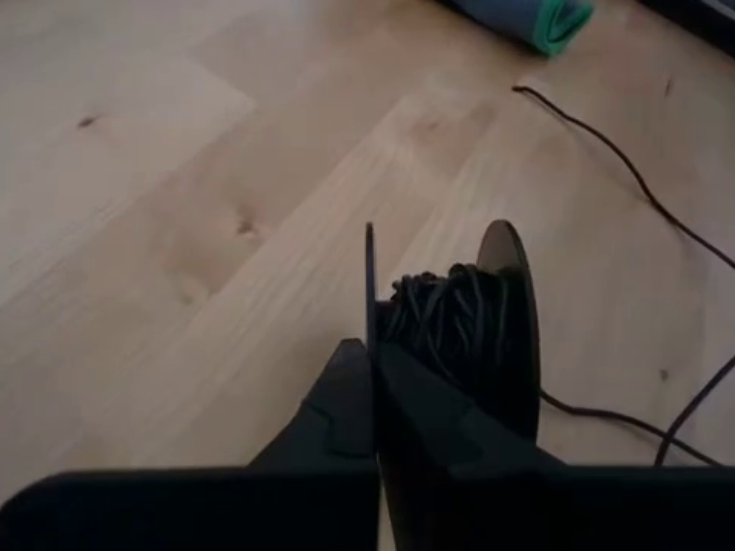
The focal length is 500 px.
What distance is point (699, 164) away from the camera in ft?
1.037

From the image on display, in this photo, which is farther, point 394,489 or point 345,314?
point 345,314

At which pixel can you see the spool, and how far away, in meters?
[454, 328], 0.128 meters

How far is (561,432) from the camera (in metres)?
0.180

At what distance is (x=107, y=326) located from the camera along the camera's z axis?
143mm

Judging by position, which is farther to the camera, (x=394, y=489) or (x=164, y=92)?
(x=164, y=92)

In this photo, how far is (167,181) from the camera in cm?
17.7

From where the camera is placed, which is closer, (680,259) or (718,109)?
(680,259)

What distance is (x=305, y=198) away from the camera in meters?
0.195

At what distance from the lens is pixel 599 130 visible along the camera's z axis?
29.8cm

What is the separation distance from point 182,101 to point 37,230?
3.21 inches

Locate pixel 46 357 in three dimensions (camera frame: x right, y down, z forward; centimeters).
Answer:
(-9.1, 2.3, 13.2)

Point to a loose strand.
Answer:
(705, 245)

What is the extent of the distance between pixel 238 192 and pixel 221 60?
7.7 centimetres

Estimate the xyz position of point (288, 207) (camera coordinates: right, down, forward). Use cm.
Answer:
(-3.1, -2.6, 19.0)

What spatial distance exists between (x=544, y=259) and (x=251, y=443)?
150 mm

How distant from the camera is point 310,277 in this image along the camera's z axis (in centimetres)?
17.7

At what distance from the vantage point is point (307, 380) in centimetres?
15.6

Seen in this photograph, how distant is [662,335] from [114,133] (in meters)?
0.242
